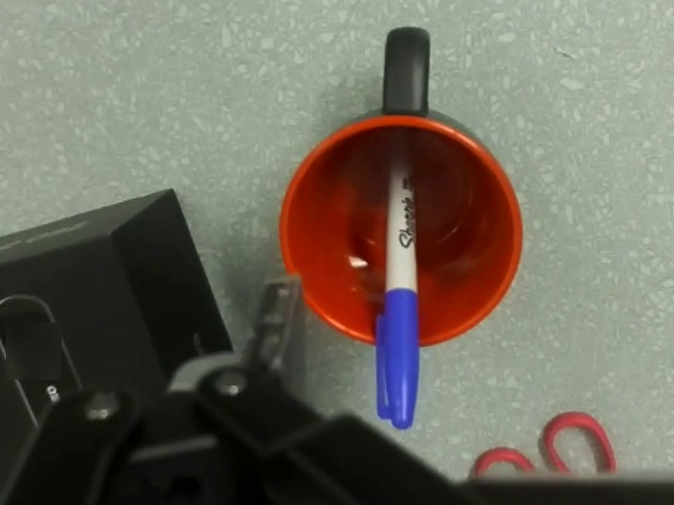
The depth offset of the pen located at (400, 308) relative to the spot at (358, 444) is 17.9 cm.
The z-distance from the camera to the spot at (103, 410) is 10.9 cm.
Relative to the camera, the mug located at (482, 253) sits at a depth of 29.9 cm.
From where the picture was taken, the spot at (266, 108) is about 34.6 cm away.
The distance separating the pen located at (400, 308) and the mug located at (482, 253) is roughly 4.8 cm.
Measured from the camera, the spot at (153, 264) is 32.2 cm away.
The spot at (267, 54) is at a depth of 33.8 cm.
